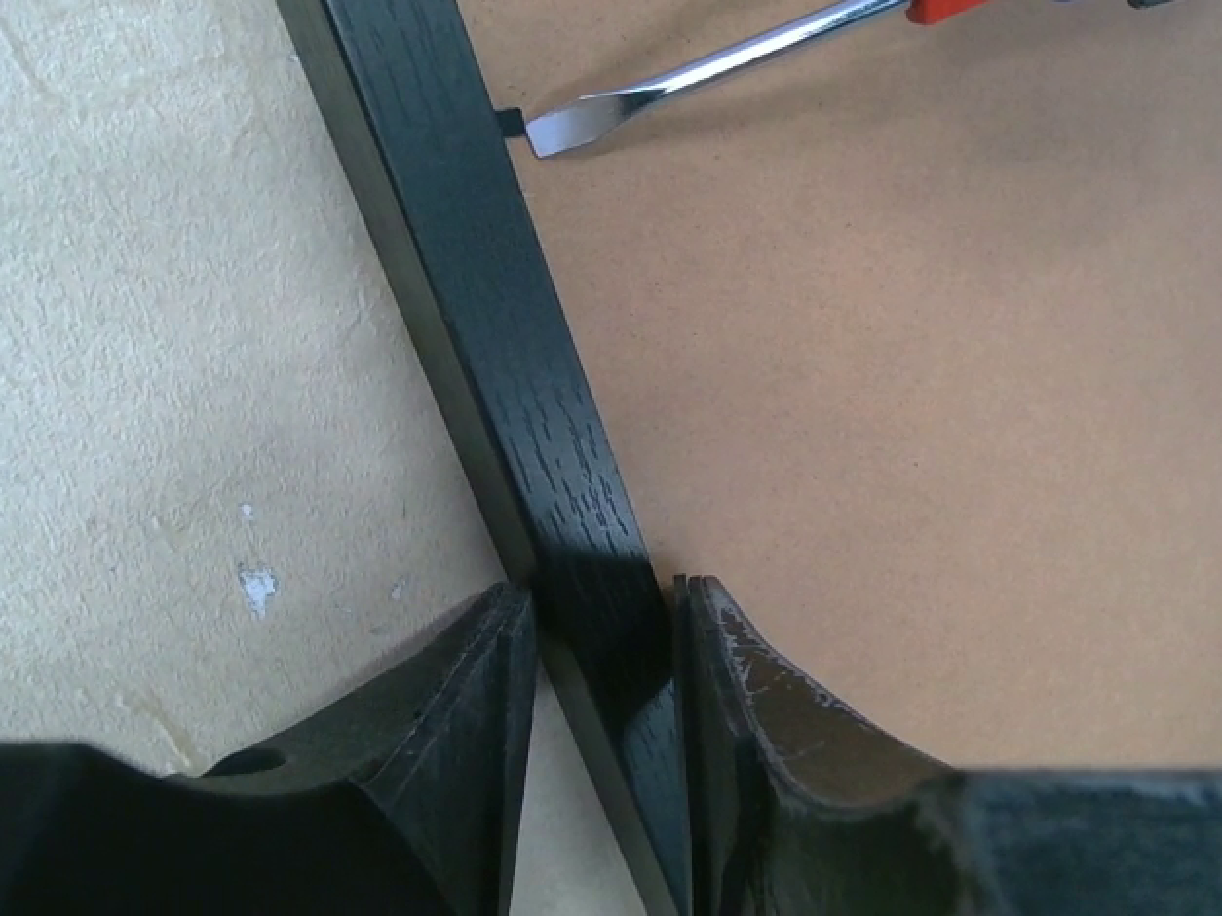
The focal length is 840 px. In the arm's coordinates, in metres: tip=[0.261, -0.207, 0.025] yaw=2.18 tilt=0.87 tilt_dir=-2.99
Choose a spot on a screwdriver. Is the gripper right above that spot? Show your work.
Screwdriver: pixel (573, 125)
Spot straight below the gripper: (608, 598)
Error right in the image ≈ -0.010 m
Error up in the image ≈ 0.078 m
Image right, in the arm's axes = (cos(yaw), sin(yaw)) = (cos(2.18), sin(2.18)) = (-0.572, 0.820)
Image up, in the arm's axes = (-sin(yaw), cos(yaw)) = (-0.820, -0.572)
Move = error right * image right + error up * image up = -0.010 * (-0.572, 0.820) + 0.078 * (-0.820, -0.572) = (-0.058, -0.053) m
Goal = tip + move = (0.261, -0.207) + (-0.058, -0.053) = (0.203, -0.260) m
Distance to move = sqrt((-0.058)^2 + (-0.053)^2) = 0.079 m
Lined up (within 0.02 m)? 0.079 >= 0.02, so no
